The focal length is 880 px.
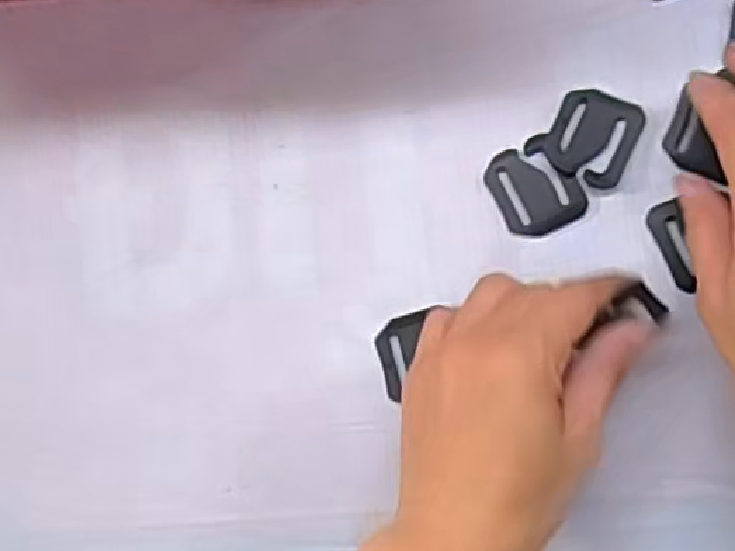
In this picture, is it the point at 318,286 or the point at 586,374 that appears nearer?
the point at 586,374

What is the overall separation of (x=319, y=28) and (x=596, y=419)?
201 millimetres

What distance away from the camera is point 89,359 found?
40.0cm

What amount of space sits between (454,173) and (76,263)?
175 mm

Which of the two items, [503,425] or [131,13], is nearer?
[503,425]

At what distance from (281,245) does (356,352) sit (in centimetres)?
5.7

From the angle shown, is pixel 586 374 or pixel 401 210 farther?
pixel 401 210

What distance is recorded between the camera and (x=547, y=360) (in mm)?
294

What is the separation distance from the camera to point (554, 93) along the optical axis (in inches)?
14.64

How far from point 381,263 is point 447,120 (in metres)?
0.07

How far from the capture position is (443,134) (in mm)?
375

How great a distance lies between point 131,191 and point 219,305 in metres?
0.07

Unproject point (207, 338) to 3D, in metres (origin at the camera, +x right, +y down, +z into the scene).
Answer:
(-0.070, 0.027, 0.389)

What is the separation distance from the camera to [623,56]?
1.203ft

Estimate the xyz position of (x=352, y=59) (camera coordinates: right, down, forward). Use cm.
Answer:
(-0.7, -9.3, 37.8)

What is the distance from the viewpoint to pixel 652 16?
0.36 meters

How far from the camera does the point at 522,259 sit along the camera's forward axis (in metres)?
0.37

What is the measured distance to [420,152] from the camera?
0.38m

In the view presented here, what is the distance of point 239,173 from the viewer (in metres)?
0.39

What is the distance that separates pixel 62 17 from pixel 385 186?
0.16 metres

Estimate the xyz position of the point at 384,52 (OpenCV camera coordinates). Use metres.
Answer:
(0.007, -0.095, 0.375)
